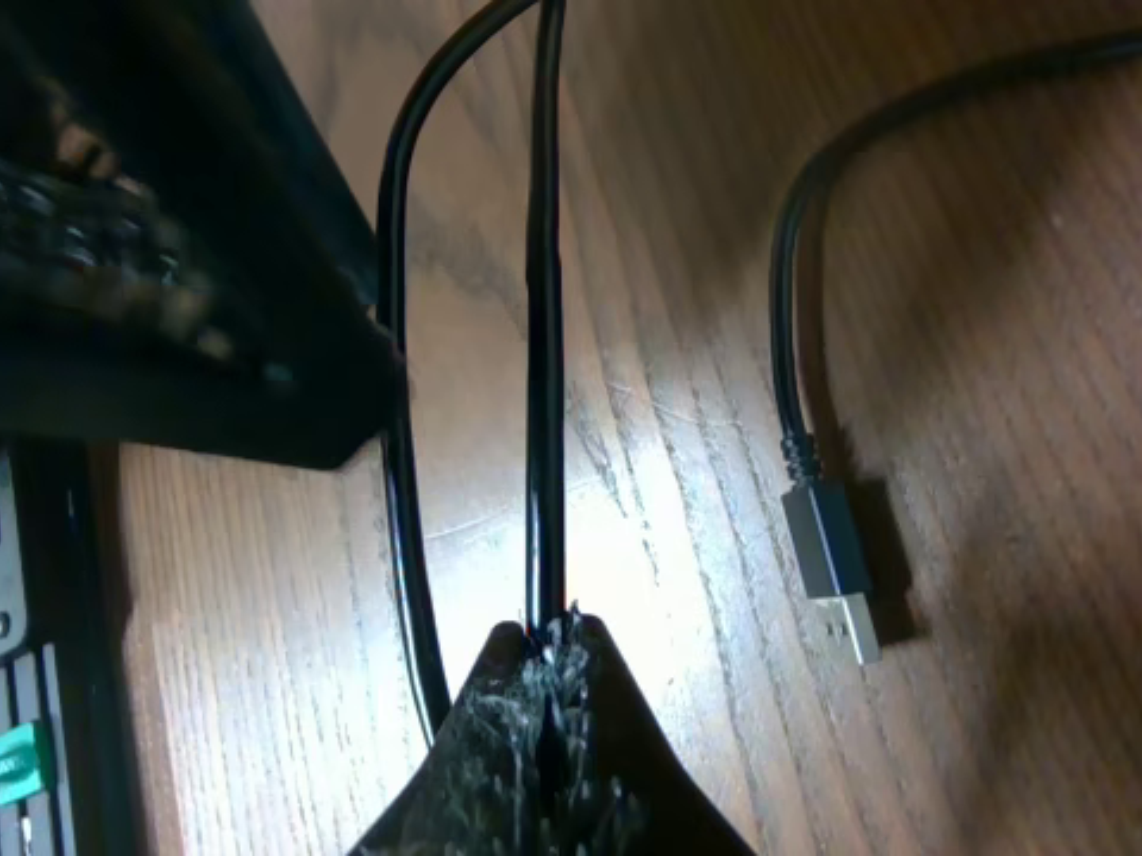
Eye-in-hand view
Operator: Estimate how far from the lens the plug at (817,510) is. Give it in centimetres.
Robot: 14 cm
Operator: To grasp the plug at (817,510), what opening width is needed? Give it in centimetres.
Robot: 1 cm
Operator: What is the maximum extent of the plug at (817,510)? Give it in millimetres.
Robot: 36 mm
